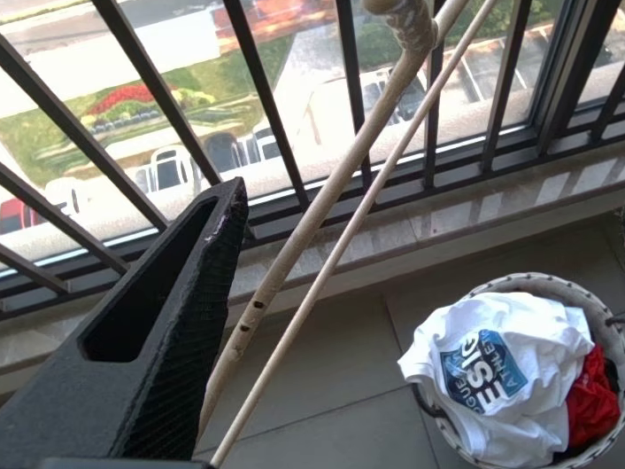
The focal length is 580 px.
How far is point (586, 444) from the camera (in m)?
0.95
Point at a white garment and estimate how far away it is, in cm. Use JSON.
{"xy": [500, 363], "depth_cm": 87.8}
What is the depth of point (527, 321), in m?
0.91
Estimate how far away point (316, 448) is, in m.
1.13
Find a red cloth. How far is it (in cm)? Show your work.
Pixel: (594, 403)
Edge pixels: (589, 352), (595, 441)
Size in the image = √((595 − 589)² + (441 − 352)²) = 89 px
Real size ≈ 14.2 cm
Distance from the camera = focal length × real size / size in the image = 580 × 14.2 / 89 = 92.5 cm
